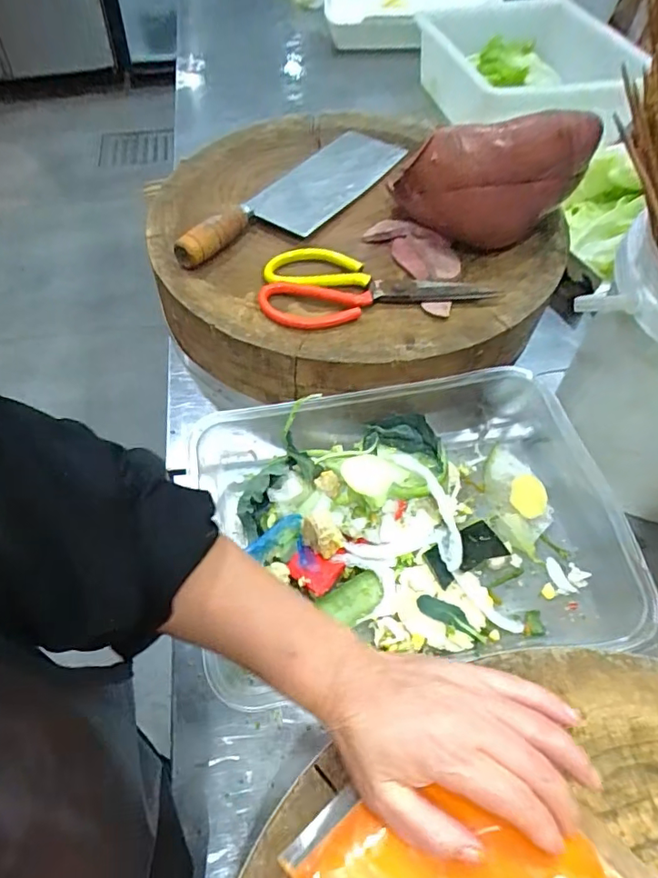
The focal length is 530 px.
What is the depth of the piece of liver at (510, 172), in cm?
51.9
